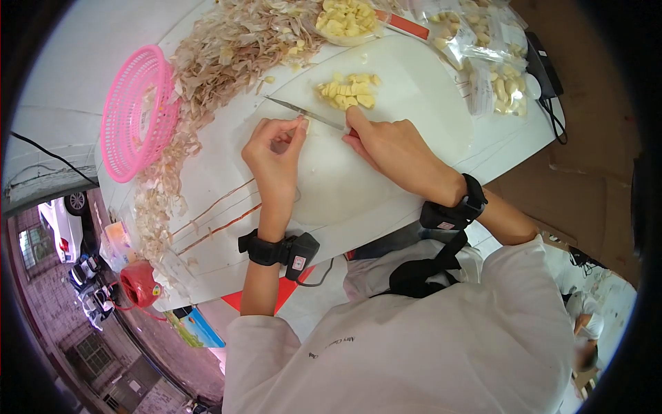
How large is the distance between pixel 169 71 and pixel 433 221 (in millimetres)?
457

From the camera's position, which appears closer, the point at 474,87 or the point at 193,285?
the point at 474,87

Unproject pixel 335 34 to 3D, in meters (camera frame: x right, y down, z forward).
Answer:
(0.013, -0.216, 0.199)

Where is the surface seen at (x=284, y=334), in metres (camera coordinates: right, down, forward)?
(-0.066, 0.203, 0.291)

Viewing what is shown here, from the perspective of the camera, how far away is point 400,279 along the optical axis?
13.01 inches

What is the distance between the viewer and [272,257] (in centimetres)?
26.6

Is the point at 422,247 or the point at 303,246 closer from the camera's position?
the point at 303,246

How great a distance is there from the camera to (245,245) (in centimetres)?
25.8

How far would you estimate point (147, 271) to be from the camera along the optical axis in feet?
1.138

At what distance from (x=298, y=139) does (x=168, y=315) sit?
1246mm

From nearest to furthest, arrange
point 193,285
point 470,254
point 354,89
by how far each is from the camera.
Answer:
point 354,89 → point 193,285 → point 470,254

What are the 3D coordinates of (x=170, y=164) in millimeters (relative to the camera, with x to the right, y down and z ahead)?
(-287, -80, 310)

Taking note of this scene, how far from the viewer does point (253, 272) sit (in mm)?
286

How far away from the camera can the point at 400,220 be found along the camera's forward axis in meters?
0.286

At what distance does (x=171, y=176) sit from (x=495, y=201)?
1.705 feet

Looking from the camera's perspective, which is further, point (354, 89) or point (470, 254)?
point (470, 254)

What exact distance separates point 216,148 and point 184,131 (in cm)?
7.7

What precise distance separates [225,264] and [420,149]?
1.167 ft

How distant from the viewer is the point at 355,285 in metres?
0.434

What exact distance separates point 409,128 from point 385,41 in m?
0.155

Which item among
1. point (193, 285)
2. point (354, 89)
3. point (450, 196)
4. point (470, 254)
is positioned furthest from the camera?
point (470, 254)

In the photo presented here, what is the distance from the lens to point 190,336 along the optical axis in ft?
2.754

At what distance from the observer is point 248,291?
29.7 cm
